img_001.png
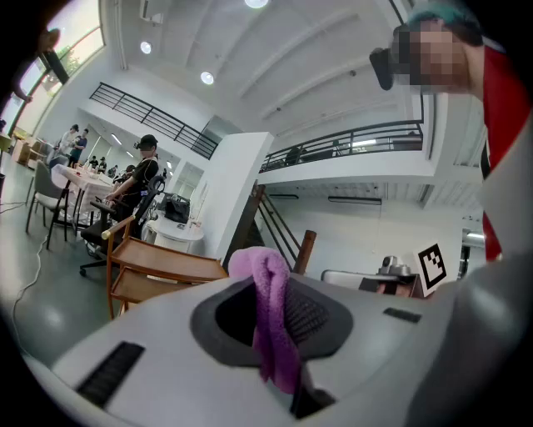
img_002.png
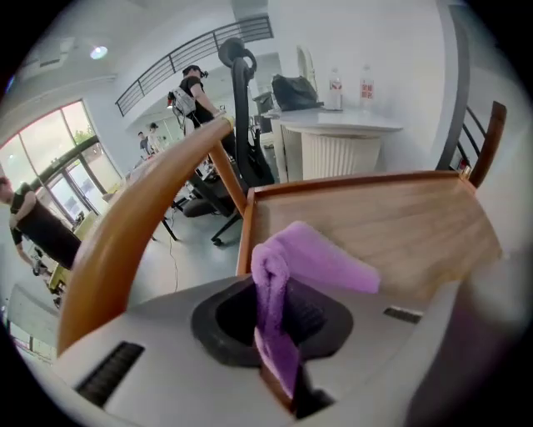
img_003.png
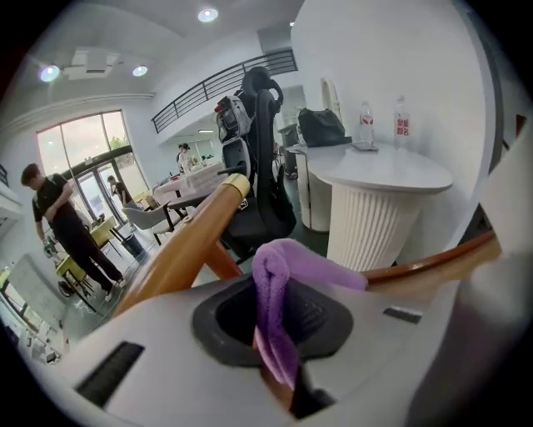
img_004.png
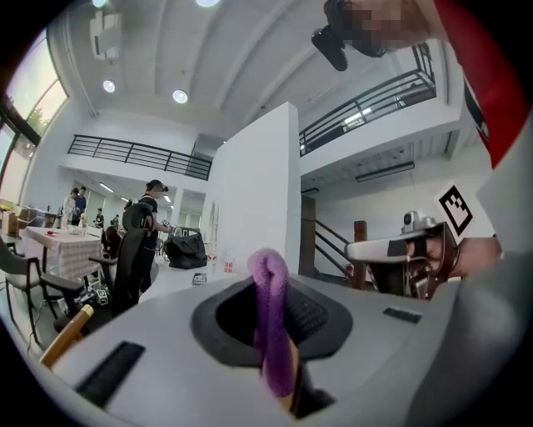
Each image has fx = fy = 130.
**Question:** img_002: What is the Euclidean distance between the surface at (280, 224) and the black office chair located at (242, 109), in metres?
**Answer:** approx. 0.47 m

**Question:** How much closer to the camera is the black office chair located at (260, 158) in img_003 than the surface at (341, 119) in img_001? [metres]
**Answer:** 2.76 m

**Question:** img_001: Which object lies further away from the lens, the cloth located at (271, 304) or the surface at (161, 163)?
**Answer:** the surface at (161, 163)

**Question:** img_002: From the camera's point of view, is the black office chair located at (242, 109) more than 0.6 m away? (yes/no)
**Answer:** no

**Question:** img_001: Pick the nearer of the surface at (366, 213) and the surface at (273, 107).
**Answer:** the surface at (366, 213)

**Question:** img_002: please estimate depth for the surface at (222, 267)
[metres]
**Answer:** approx. 0.81 m

